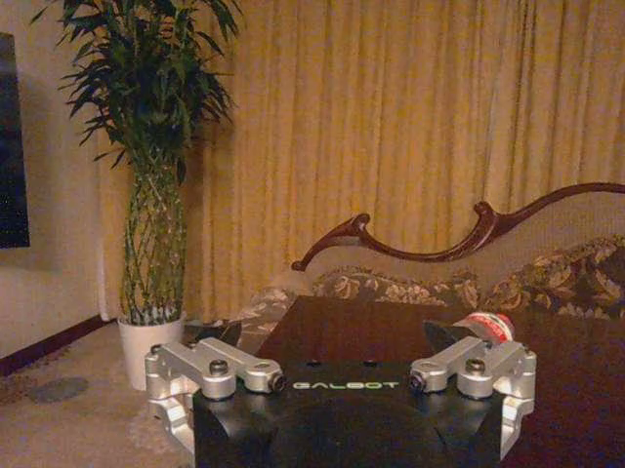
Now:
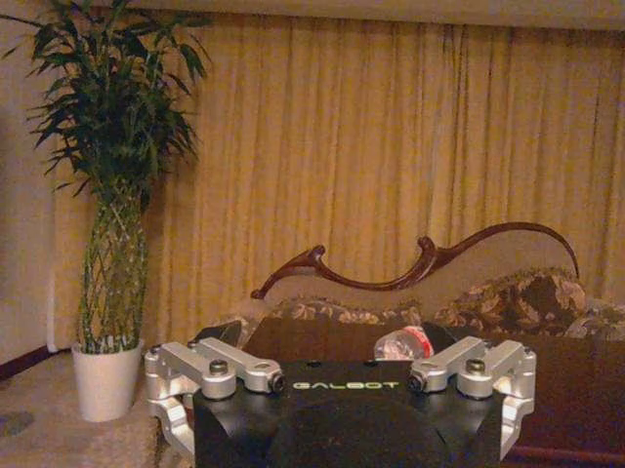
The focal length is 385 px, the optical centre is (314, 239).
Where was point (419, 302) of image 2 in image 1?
[475, 275]
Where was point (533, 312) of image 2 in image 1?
[613, 286]
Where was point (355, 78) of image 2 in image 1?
[403, 25]
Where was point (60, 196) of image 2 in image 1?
[102, 169]
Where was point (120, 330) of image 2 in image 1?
[162, 302]
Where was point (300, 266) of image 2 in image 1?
[342, 236]
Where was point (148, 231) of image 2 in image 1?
[186, 201]
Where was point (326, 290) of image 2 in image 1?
[371, 261]
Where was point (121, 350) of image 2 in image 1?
[164, 322]
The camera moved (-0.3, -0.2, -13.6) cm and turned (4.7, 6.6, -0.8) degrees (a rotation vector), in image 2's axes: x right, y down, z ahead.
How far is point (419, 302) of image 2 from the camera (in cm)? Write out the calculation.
In image 1: (475, 275)
Lens distortion: small
Without the rotation = (475, 275) rotated by (-4.7, -6.6, 0.8) degrees = (426, 307)
Shift in x = 426 - 419 = 7 px, too small to triangulate
Depth by eye ≈ 185.1 cm
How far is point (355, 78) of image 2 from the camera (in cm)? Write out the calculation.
In image 1: (403, 25)
Lens distortion: small
Without the rotation = (403, 25) rotated by (-4.7, -6.6, 0.8) degrees = (357, 69)
Shift in y = 69 - 78 = -9 px, too small to triangulate
Depth by eye ≈ 250.6 cm
